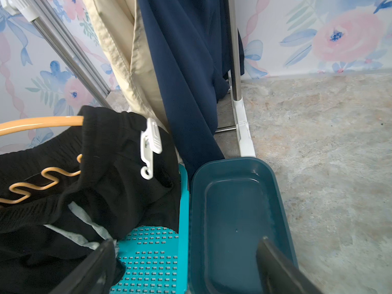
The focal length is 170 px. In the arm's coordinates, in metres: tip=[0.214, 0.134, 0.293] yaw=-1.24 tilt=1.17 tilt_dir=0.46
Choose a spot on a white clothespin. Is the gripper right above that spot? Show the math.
White clothespin: at (149, 145)
Going straight down, the gripper lands at: (237, 285)
Gap right in the image ~ -0.061 m
Gap up in the image ~ 0.111 m
Image right, in the arm's axes = (cos(yaw), sin(yaw)) = (cos(-1.24), sin(-1.24)) = (0.325, -0.946)
Image up, in the arm's axes = (-sin(yaw), cos(yaw)) = (0.946, 0.325)
Move = gap right * image right + gap up * image up = -0.061 * (0.325, -0.946) + 0.111 * (0.946, 0.325) = (0.085, 0.094) m
Target = tip + move = (0.214, 0.134) + (0.085, 0.094) = (0.299, 0.228) m
Length of the move = sqrt(0.085**2 + 0.094**2) = 0.127 m
Lined up (within 0.02 m)? 0.127 >= 0.02, so no
